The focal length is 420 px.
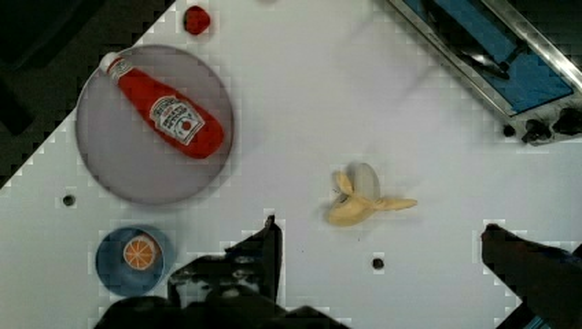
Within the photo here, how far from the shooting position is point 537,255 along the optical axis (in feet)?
0.436

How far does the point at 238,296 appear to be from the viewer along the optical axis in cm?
9.8

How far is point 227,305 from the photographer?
95mm

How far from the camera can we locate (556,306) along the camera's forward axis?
0.122m

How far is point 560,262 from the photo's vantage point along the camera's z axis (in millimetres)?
126

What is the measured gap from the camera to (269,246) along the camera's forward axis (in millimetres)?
134
